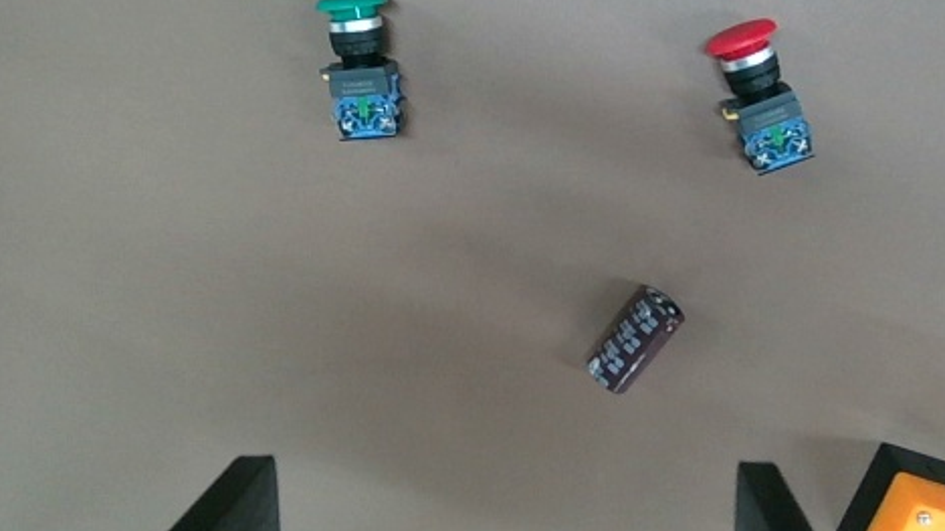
If I flick the red button @ (744, 41) sideways toward whichever left-or-right border of the image is farthest, does it go right or left?
1: left 2: right
1
From the camera's view, which side of the red button @ (744, 41) should you push, left or right, to slide it away from the green-capped button @ (348, 7)?
1: right 2: left
2
